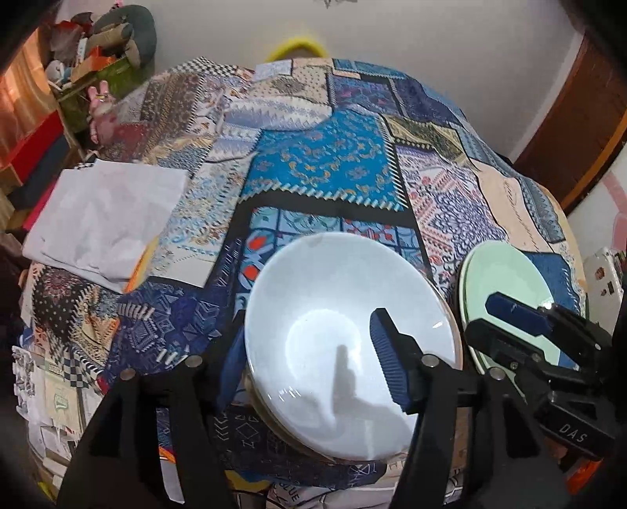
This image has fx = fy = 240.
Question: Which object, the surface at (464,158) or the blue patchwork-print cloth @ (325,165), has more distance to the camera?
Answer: The surface at (464,158).

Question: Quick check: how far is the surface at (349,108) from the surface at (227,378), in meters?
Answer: 0.490 m.

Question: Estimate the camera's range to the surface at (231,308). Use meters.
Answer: 0.186 m.

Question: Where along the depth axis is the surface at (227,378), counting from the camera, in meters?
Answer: 0.074 m.

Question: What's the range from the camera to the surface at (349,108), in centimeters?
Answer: 41.7 cm.

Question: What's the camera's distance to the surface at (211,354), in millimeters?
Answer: 77 mm.

